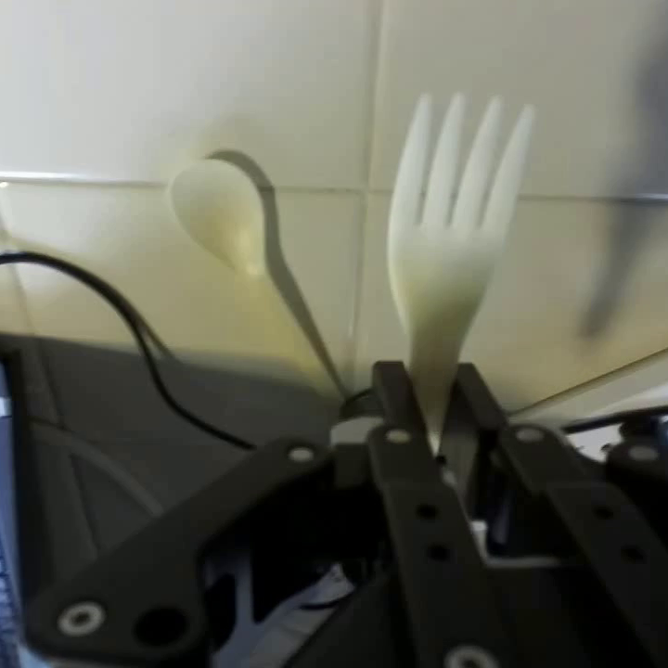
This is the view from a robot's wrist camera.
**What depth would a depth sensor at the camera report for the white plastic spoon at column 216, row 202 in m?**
0.275 m.

